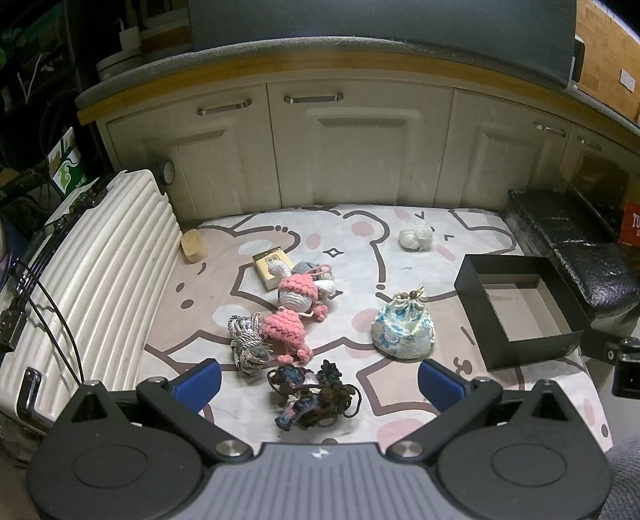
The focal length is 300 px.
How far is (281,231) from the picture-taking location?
1.972 ft

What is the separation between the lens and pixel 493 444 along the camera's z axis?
56 millimetres

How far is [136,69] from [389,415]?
2.256 feet

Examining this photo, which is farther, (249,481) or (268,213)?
(268,213)

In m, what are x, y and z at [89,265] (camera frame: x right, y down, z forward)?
(-0.307, -0.035, 0.311)

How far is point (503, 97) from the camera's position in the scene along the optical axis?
0.423m

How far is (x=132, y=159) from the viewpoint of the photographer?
1.665 ft

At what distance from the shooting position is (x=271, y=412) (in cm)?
35.0

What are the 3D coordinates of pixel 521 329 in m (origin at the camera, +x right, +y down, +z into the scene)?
(0.339, 0.064, 0.414)

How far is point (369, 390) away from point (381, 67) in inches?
19.99

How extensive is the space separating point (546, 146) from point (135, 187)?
34.49 inches

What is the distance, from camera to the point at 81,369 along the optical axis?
262 mm

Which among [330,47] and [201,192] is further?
[201,192]

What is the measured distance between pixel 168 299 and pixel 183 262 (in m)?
0.097

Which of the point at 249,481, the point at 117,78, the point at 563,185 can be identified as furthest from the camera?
the point at 563,185

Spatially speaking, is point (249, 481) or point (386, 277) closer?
point (249, 481)

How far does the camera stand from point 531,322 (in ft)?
1.384

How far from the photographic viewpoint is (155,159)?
0.520m

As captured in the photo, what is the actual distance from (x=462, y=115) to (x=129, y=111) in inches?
26.11

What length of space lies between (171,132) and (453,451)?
64.2 cm

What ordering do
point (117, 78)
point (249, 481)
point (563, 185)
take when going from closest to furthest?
1. point (249, 481)
2. point (117, 78)
3. point (563, 185)

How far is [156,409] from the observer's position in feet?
0.243

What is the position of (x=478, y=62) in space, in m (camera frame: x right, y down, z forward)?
(0.282, -0.407, 0.355)
